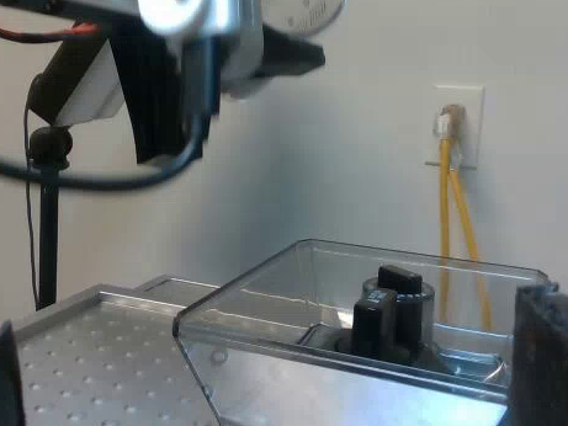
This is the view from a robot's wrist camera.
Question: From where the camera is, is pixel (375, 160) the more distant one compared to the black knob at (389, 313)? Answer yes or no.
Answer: Yes.

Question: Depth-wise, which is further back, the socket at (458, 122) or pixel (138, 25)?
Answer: socket at (458, 122)

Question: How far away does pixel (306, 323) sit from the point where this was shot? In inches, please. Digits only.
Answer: 15.9

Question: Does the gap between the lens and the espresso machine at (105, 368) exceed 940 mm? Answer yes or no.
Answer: No.

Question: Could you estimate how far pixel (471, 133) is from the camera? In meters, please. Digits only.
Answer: 1.131

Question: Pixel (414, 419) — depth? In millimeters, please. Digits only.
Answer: 275

